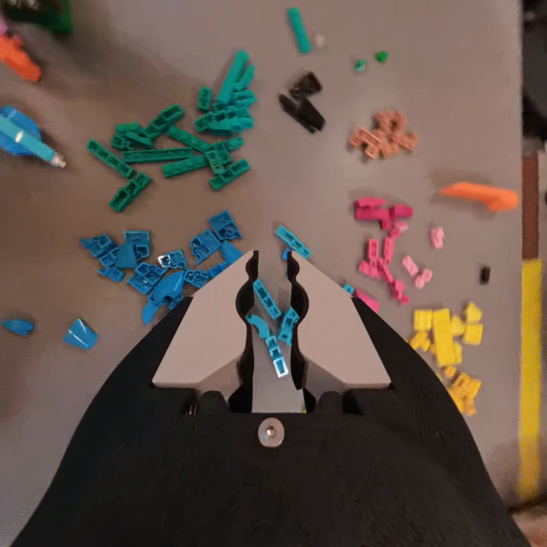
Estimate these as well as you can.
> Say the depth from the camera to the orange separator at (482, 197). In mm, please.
Its depth is about 206 mm.
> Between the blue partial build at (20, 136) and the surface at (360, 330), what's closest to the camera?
Pretty sure it's the surface at (360, 330).
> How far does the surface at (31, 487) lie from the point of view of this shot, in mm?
Close to 155 mm.
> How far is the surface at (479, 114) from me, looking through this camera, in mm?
About 216 mm.
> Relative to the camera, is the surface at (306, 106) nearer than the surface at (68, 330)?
No.
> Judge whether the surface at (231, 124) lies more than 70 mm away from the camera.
Yes.
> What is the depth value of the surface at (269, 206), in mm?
It's roughly 182 mm from the lens.
